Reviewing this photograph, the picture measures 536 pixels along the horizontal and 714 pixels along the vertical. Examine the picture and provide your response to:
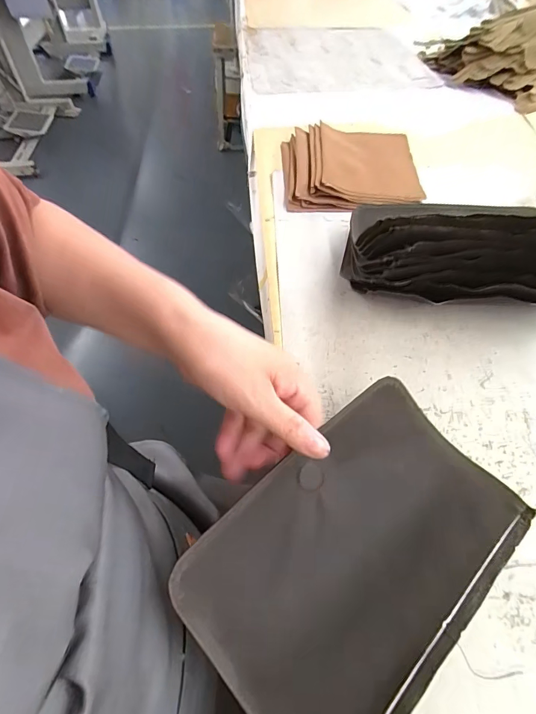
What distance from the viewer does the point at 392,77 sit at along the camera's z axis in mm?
817

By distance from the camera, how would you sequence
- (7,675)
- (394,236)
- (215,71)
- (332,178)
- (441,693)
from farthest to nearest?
(215,71)
(332,178)
(394,236)
(441,693)
(7,675)

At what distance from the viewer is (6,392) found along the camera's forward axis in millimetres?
169

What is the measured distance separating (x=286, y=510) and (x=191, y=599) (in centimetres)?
7.8

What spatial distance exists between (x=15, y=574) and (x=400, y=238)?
1.179 ft

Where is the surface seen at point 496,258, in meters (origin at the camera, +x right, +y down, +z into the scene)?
(0.214, -0.092, 0.368)

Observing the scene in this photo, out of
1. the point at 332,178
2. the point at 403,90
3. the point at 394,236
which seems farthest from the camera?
the point at 403,90

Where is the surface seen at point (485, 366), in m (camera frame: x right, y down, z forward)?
(0.205, 0.009, 0.371)

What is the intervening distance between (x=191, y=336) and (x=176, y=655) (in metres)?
0.198

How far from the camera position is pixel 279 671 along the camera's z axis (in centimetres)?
22.8

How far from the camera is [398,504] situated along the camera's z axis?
11.18 inches

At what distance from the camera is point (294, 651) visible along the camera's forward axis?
23.5 cm

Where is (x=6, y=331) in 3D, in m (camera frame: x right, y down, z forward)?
(-0.131, -0.013, 0.196)

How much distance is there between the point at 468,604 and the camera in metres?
0.239

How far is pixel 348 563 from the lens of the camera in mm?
264

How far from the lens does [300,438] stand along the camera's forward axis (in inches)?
9.95

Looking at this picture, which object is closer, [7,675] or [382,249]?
[7,675]

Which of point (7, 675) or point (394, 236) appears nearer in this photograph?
point (7, 675)

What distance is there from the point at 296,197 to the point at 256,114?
0.387m

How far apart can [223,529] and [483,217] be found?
13.25 inches

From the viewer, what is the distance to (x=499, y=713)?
223 mm

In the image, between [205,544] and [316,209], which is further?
[316,209]

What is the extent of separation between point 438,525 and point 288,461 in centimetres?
11.7
